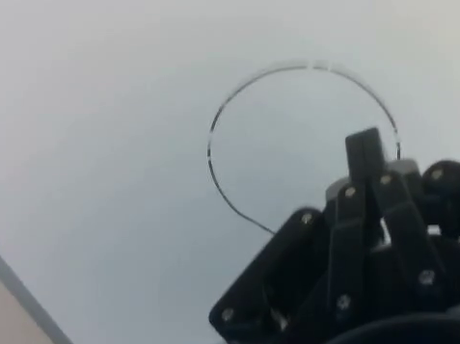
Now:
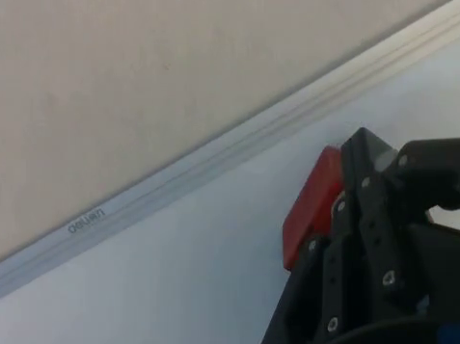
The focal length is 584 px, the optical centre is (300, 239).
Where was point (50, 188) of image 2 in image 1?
out of view
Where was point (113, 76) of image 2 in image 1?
out of view
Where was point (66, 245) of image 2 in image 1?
out of view
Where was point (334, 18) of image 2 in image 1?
out of view
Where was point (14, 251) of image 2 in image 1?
out of view
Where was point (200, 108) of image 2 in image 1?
out of view
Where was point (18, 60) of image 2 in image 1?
out of view
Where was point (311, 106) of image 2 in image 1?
out of view
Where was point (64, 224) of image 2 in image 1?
out of view
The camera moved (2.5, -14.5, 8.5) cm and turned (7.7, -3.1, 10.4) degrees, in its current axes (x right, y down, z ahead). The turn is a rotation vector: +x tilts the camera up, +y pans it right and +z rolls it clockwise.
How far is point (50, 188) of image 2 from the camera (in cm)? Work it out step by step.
Same point in image 1: out of view, so can't triangulate
Estimated depth ≈ 29.7 cm
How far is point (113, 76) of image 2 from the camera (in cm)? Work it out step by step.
Same point in image 1: out of view, so can't triangulate
Estimated depth ≈ 27.2 cm
